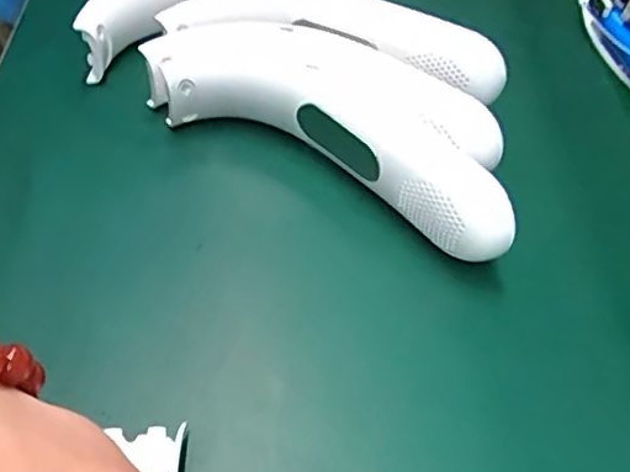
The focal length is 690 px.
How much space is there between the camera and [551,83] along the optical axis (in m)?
0.518

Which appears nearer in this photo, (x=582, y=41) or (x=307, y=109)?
(x=307, y=109)

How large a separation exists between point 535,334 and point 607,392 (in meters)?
0.038

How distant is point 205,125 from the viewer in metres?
0.400

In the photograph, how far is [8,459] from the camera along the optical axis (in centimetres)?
19.3

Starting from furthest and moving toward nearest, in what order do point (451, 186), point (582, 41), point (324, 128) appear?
point (582, 41) > point (324, 128) > point (451, 186)

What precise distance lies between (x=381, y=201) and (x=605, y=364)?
130 mm

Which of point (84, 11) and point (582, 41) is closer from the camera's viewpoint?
point (84, 11)

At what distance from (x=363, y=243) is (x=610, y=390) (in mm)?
134

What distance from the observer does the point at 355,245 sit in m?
0.371

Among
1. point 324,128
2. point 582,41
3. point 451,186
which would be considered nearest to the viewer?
point 451,186

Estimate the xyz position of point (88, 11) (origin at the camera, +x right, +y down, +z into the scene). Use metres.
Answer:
(-0.133, -0.131, 0.391)

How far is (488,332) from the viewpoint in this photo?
342 millimetres

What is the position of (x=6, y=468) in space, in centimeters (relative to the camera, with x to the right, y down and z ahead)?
(-8.9, 6.7, 19.0)

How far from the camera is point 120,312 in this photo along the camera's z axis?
1.245ft

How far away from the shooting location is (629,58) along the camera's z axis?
442 mm

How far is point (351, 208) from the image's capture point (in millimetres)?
374

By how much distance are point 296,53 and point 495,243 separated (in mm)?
149

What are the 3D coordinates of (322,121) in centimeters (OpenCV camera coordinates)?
(0.3, -6.0, 36.4)

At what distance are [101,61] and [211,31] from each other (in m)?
0.072

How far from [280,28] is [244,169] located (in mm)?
81

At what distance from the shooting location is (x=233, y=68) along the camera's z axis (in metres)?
0.376
